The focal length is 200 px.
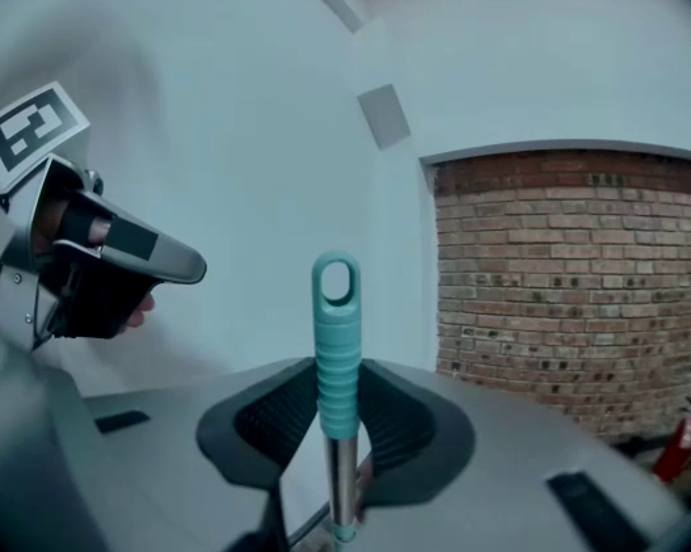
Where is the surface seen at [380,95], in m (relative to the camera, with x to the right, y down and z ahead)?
(0.134, -0.652, 0.546)

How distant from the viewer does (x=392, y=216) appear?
2.437 feet

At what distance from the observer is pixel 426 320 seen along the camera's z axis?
2.560 feet

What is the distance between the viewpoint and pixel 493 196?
673 mm

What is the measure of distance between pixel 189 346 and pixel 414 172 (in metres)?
0.830

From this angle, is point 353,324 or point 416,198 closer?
point 353,324

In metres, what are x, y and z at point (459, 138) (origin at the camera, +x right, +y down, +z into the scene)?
(0.452, -0.527, 0.605)

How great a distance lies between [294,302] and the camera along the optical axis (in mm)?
423

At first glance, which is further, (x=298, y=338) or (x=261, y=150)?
(x=298, y=338)

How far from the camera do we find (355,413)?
10.3cm

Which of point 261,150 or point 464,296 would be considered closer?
point 261,150

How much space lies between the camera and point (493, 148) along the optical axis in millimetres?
560

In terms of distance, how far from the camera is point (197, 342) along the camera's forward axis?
257 mm

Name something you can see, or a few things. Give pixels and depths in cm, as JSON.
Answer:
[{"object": "mop", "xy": [337, 342], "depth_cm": 9.5}]

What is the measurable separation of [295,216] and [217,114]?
25.2 centimetres

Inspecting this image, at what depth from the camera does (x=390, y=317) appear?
793 mm

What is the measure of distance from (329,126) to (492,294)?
87.3 cm

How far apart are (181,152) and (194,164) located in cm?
2.7
